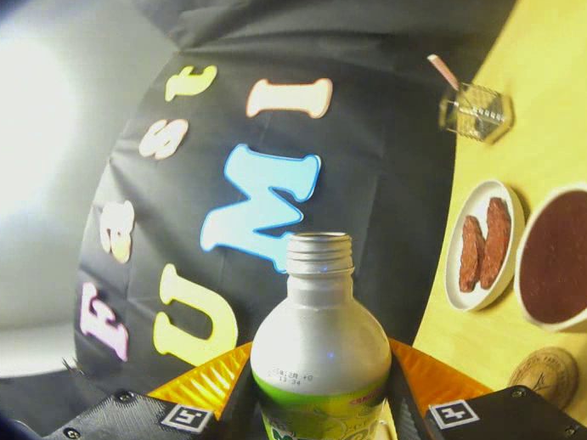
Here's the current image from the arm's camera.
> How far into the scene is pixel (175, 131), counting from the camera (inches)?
~35.0 inches
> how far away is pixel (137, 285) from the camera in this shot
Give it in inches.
~30.8 inches
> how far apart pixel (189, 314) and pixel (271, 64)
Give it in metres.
~0.947 metres
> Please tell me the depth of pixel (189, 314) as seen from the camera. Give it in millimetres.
~685 millimetres
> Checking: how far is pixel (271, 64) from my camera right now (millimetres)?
~832 millimetres
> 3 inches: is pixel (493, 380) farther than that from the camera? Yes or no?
yes
